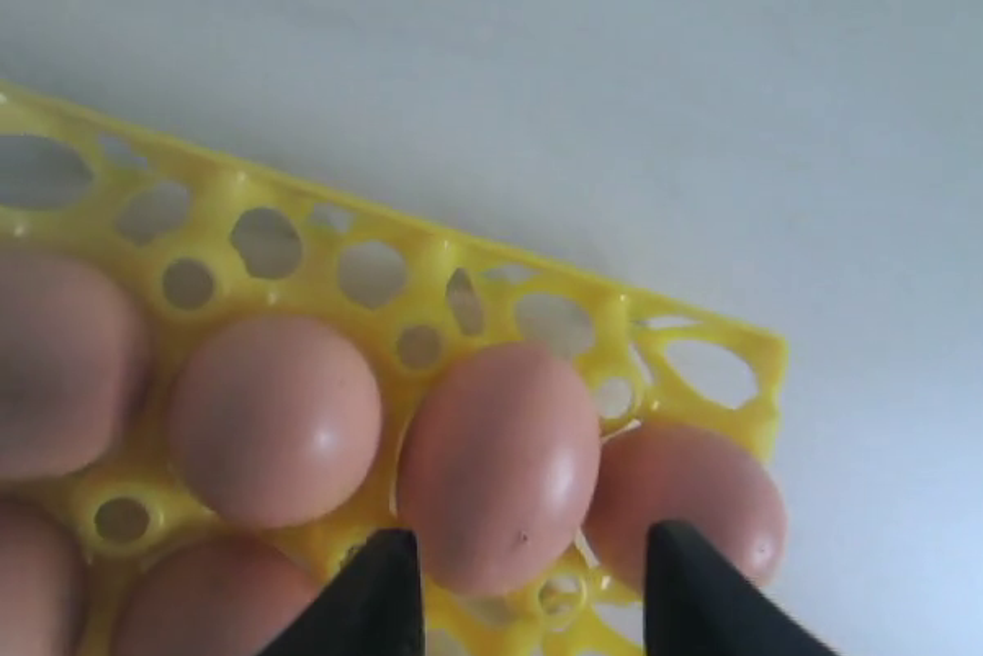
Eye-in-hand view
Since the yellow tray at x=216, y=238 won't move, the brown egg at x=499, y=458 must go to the left in the image to meet it.
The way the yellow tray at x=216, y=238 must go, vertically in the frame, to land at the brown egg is down.
